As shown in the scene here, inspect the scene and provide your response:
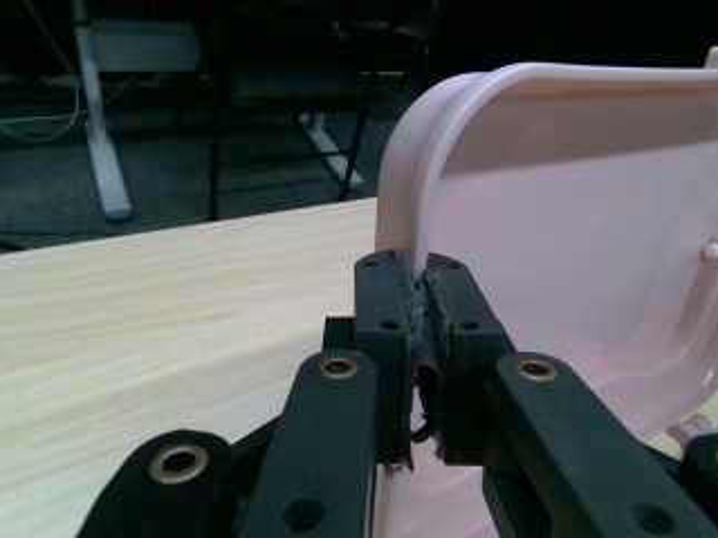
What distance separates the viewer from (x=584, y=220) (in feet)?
0.597

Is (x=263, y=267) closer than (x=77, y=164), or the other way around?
(x=263, y=267)

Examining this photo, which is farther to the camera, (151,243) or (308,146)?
(308,146)

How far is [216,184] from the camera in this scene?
1.322m

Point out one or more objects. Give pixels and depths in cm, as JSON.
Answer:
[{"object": "lid", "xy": [606, 225], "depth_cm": 18.8}]

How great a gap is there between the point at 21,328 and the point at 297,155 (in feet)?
4.926

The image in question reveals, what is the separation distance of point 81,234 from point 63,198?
16.9 centimetres

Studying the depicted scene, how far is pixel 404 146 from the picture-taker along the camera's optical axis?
0.111 m

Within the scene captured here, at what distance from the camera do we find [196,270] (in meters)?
0.417

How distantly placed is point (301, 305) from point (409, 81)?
89.39 inches

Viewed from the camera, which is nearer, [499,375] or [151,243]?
[499,375]

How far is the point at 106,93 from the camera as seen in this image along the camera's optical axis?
5.455 feet

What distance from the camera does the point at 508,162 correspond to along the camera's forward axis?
154mm

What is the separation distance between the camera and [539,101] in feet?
0.488

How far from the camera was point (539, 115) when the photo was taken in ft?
0.502

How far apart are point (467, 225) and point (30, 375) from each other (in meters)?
0.311

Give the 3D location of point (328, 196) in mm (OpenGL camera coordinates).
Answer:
(-102, 245, -1637)

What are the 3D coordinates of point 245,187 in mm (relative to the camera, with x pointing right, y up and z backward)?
(-365, 264, -1568)
